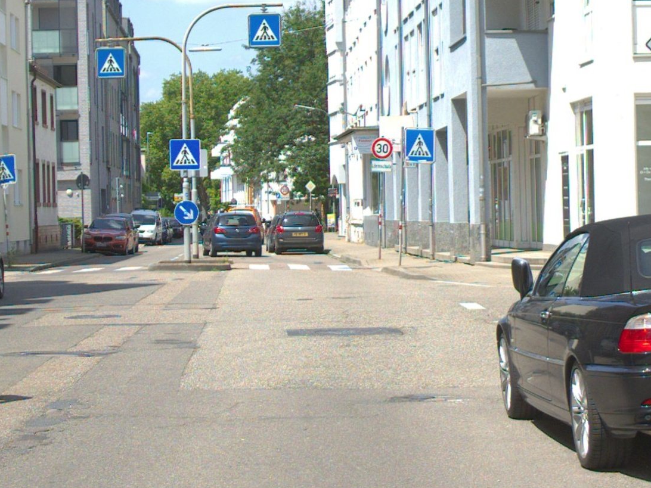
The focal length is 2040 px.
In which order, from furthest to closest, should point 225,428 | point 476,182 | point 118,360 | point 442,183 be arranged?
point 442,183
point 476,182
point 118,360
point 225,428

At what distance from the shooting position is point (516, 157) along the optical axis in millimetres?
53182

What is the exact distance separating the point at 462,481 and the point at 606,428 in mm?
833

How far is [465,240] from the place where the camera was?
176ft

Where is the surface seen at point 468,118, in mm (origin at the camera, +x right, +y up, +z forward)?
(3502, 3057, 49995)

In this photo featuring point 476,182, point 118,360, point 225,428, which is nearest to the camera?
point 225,428

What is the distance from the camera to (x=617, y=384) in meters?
10.8

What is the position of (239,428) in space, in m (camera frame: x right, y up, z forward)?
(-0.57, -1.22, 13.60)

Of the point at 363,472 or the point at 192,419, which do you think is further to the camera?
the point at 192,419

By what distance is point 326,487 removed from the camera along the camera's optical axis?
1087cm

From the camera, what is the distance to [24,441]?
503 inches

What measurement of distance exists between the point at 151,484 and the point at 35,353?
9378 mm

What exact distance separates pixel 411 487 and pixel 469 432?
8.53 ft

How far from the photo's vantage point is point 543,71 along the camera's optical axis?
150ft

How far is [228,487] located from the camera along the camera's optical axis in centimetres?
1074

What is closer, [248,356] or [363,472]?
[363,472]

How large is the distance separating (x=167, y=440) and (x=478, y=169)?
37278 millimetres

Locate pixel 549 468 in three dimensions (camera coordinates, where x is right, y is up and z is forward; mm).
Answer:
(1278, -1274, 11708)

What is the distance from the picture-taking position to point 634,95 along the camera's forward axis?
131 feet

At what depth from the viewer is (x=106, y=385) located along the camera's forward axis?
16642 mm

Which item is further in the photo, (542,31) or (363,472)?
(542,31)

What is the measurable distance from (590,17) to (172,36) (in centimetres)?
1637

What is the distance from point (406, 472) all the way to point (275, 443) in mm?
1550
